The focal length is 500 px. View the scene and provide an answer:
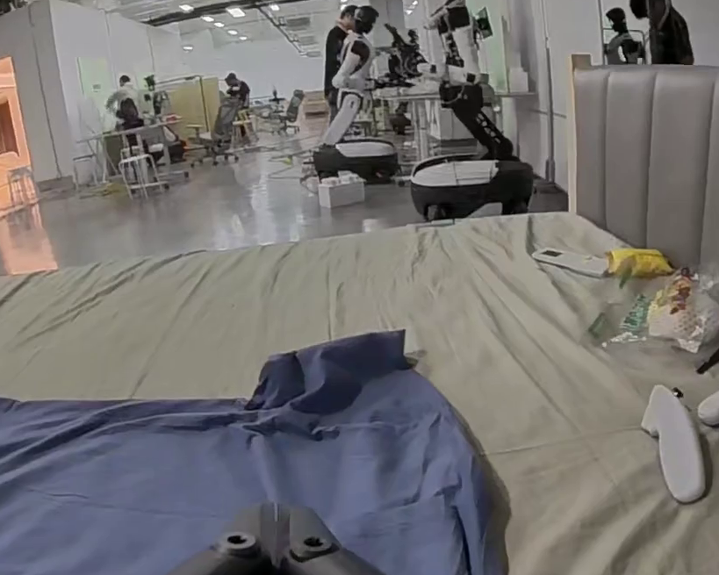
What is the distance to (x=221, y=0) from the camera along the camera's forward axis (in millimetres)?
6867

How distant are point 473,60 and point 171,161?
16.374 feet

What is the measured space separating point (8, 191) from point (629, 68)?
7990 mm

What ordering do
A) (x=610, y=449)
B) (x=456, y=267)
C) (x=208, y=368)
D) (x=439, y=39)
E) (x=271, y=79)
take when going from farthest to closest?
(x=271, y=79), (x=439, y=39), (x=456, y=267), (x=208, y=368), (x=610, y=449)

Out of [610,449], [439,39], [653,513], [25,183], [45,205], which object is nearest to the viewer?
[653,513]

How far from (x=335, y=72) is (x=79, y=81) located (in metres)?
4.610

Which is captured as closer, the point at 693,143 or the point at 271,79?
the point at 693,143

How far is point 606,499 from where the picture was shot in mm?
375

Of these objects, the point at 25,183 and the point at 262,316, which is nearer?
the point at 262,316

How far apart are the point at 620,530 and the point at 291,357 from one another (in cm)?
37.3

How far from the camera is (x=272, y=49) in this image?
6.963m

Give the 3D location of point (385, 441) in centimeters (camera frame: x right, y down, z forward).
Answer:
(2.8, 14.8, 46.8)

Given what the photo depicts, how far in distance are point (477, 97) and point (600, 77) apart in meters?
1.852

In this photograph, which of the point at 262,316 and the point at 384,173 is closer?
the point at 262,316

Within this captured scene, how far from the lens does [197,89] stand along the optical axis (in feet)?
21.477

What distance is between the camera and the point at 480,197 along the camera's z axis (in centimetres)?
269.6

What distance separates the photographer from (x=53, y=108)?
601.8cm

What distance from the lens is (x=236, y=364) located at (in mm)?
625

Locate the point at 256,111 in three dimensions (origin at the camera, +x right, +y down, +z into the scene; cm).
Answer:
(-146.3, -262.8, 697.5)

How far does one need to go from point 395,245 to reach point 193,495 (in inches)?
28.53

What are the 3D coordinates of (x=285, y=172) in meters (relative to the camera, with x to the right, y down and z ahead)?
(-0.787, -1.263, 5.316)

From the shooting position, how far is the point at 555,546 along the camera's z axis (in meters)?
0.339

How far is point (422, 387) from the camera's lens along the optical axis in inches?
21.41
